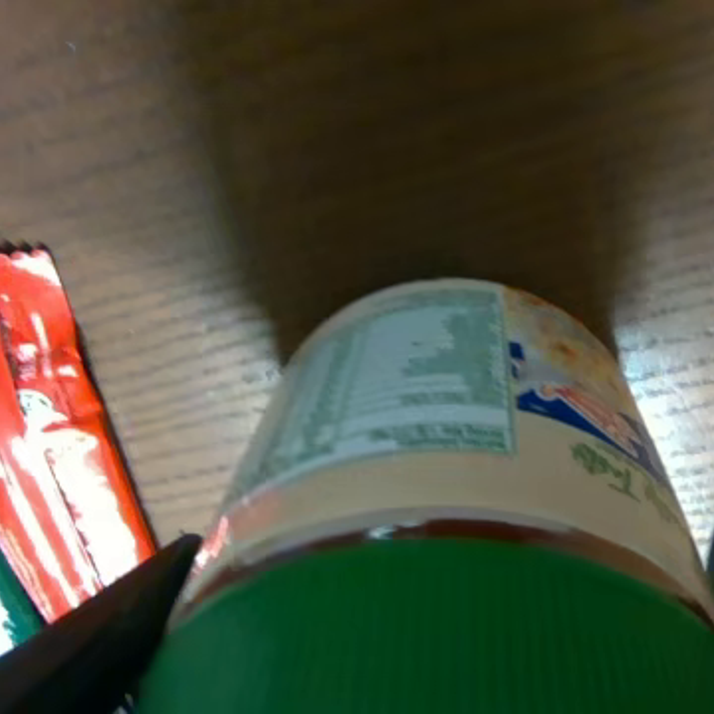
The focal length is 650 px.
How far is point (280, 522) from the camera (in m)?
0.068
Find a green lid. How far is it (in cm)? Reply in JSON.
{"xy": [387, 625], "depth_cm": 5.6}
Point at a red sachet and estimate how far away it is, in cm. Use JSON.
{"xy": [66, 417], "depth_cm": 12.2}
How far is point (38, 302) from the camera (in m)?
0.113
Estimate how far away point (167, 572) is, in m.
0.081
